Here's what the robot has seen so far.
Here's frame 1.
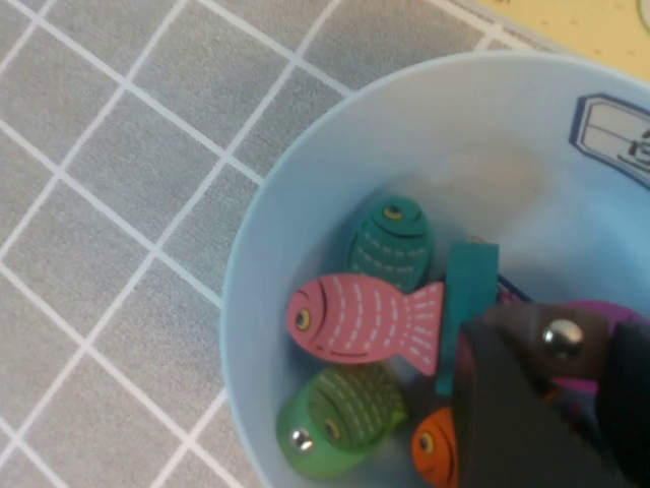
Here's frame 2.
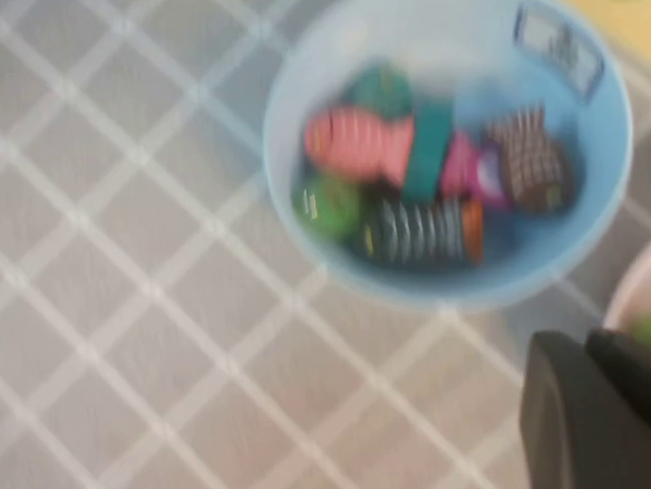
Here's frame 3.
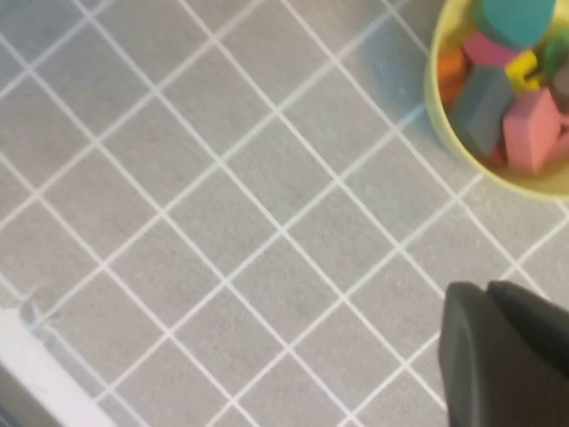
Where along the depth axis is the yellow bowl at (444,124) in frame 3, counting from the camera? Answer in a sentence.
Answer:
The camera is 23.9cm from the yellow bowl at (444,124) in frame 3.
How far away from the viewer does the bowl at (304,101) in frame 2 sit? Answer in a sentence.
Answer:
I'd say 24.8cm.
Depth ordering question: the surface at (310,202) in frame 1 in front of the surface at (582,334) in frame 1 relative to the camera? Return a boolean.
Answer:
False
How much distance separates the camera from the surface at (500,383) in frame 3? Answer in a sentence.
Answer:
It's 7.4cm away.
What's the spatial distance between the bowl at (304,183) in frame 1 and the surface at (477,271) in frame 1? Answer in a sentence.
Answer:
It comes to 4.9cm.
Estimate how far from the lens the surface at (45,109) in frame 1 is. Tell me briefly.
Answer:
Close to 22.4cm.
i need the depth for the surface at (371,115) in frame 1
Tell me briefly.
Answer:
Maybe 15.1cm.
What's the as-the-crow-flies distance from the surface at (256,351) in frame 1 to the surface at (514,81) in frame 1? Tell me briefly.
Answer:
About 8.9cm.
